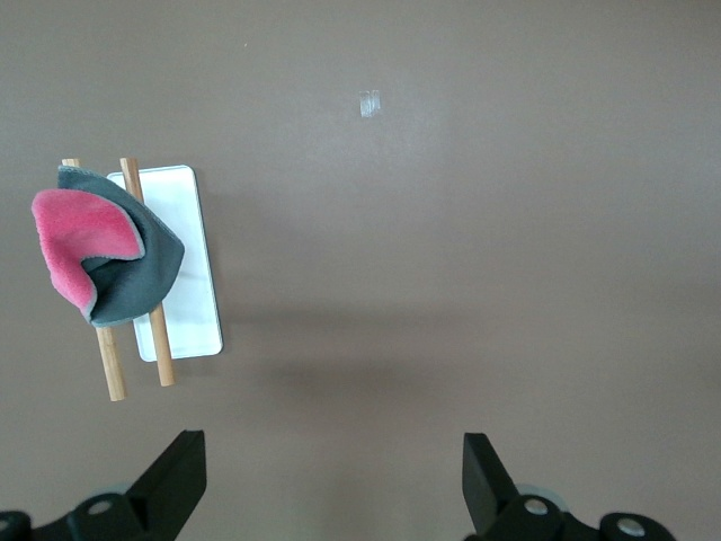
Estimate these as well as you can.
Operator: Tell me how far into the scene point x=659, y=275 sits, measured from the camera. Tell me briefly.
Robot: Its depth is about 56.3 centimeters.
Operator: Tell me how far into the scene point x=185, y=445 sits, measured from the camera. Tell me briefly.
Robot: Its depth is about 13.7 centimeters.
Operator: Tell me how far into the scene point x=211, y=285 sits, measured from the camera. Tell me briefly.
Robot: Its depth is about 55.0 centimeters.
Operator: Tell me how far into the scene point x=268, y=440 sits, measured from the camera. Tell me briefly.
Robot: Its depth is about 58.8 centimeters.
